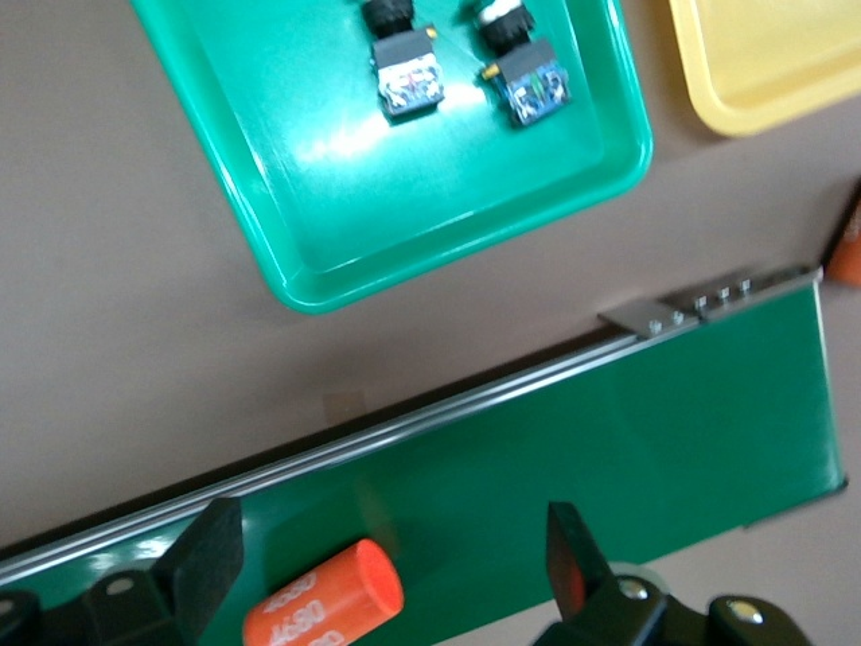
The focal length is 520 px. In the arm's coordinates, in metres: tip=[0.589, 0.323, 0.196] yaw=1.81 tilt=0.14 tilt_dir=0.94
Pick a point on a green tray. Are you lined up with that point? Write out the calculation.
Green tray: at (337, 202)
Where the gripper would land: (388, 348)
Gap right in the image ≈ -0.029 m
Gap up in the image ≈ 0.099 m
Image right, in the arm's axes = (cos(yaw), sin(yaw)) = (cos(1.81), sin(1.81)) = (-0.237, 0.972)
Image up, in the arm's axes = (-sin(yaw), cos(yaw)) = (-0.972, -0.237)
Move = gap right × image right + gap up × image up = -0.029 × (-0.237, 0.972) + 0.099 × (-0.972, -0.237) = (-0.089, -0.052) m
Target = tip + move = (0.589, 0.323) + (-0.089, -0.052) = (0.500, 0.271) m
Length of the move = √((-0.089)² + (-0.052)²) = 0.103 m
Lined up (within 0.02 m)? 0.103 ≥ 0.02, so no
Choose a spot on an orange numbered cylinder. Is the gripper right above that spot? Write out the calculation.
Orange numbered cylinder: at (323, 606)
Where the gripper would land: (388, 348)
Gap right in the image ≈ -0.043 m
Gap up in the image ≈ -0.124 m
Image right, in the arm's axes = (cos(yaw), sin(yaw)) = (cos(1.81), sin(1.81)) = (-0.237, 0.972)
Image up, in the arm's axes = (-sin(yaw), cos(yaw)) = (-0.972, -0.237)
Move = gap right × image right + gap up × image up = -0.043 × (-0.237, 0.972) + (-0.124) × (-0.972, -0.237) = (0.131, -0.012) m
Target = tip + move = (0.589, 0.323) + (0.131, -0.012) = (0.720, 0.311) m
Length of the move = √(0.131² + (-0.012)²) = 0.132 m
Lined up (within 0.02 m)? 0.132 ≥ 0.02, so no
